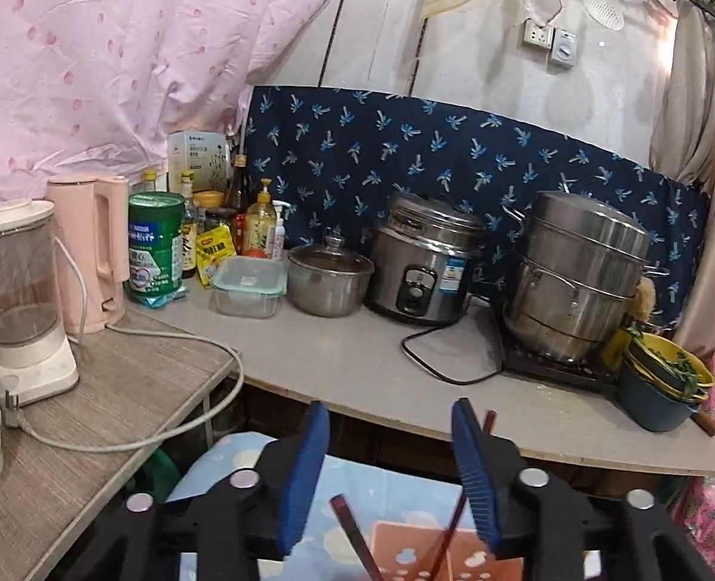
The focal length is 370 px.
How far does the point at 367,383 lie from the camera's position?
1.873ft

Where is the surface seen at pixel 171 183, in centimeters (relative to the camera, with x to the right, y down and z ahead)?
(-48.9, -28.3, 84.5)

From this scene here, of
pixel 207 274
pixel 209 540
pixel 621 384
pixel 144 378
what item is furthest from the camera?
pixel 207 274

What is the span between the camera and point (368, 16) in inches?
36.45

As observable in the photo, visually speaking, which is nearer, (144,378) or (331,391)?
(144,378)

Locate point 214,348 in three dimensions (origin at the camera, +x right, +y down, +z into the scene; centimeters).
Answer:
(-22.1, 8.6, 53.1)

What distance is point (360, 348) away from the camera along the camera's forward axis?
67.3 cm

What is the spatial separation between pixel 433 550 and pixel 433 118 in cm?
95.0

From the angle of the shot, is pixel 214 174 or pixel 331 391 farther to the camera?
pixel 214 174

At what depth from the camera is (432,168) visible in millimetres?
937

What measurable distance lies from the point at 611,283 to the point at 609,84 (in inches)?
29.85

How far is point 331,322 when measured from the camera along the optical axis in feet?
2.46

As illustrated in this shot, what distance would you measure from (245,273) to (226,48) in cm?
59.1

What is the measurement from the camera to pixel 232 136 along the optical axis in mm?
1028

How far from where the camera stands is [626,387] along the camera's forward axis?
23.21 inches

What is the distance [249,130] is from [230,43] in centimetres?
31.7

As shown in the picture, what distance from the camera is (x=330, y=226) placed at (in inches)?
43.50

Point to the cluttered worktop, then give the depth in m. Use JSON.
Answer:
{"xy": [328, 367], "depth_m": 0.593}
